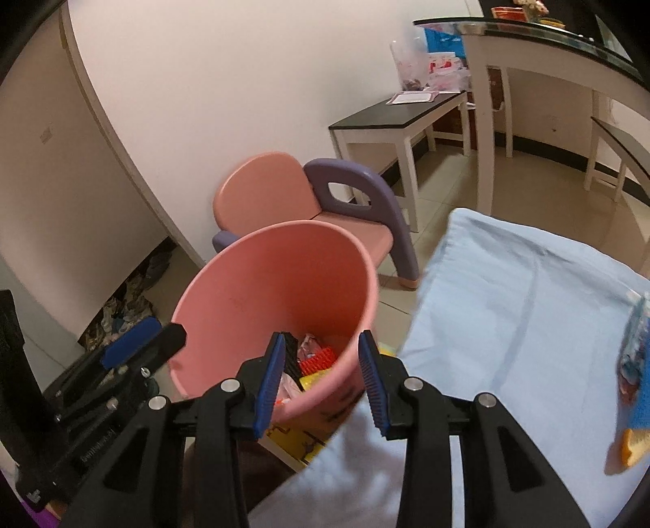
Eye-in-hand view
Q1. I want to know how far the table at [520, 293] is from the camera.
A1. The estimated depth of the table at [520, 293] from the camera is 0.165 m.

Q2. I need to know if pixel [302, 450] is closer than 0.14 m to the camera. (Y/N)
A2. N.

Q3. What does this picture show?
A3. It shows a robot gripper in front of a pink bin, with a child-sized chair behind it and a cloth-covered surface beside it.

Q4. Seen from the camera, which is farther off, pixel [167, 101] or pixel [328, 85]?
A4. Comparing pixel [167, 101] with pixel [328, 85], the object at greater depth is pixel [328, 85].

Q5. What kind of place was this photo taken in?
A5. It looks like a room in a home with a tiled floor.

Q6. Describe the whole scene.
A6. A pink bin with some wrappers and other items inside stands in front of a small pink and purple plastic chair. Black gripper jaws reach in from the bottom, and a light blue cloth covers a surface on the right. Behind them are a white wall, a dark-topped bench with bags and papers on it, and a taller table with white legs.

Q7. Could you estimate how far pixel [246, 126] is from the camera?
A7. Relative to the camera, pixel [246, 126] sits at a depth of 0.606 m.

